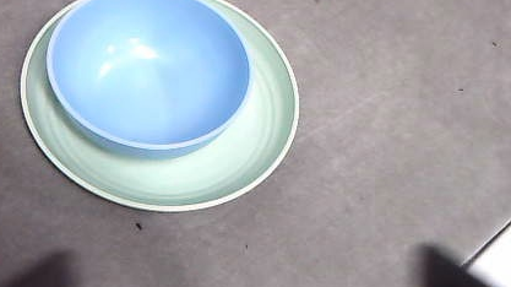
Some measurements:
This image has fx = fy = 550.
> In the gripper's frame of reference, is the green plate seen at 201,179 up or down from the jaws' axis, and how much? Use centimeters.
10.2cm down.
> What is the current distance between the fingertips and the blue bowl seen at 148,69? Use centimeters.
32.8cm.
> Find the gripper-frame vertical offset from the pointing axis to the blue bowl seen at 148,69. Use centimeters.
3.8cm down.
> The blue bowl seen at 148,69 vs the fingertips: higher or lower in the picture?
Higher.
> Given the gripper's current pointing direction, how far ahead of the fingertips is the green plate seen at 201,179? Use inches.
10.0in.
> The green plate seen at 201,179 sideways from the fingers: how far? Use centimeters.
3.3cm left.
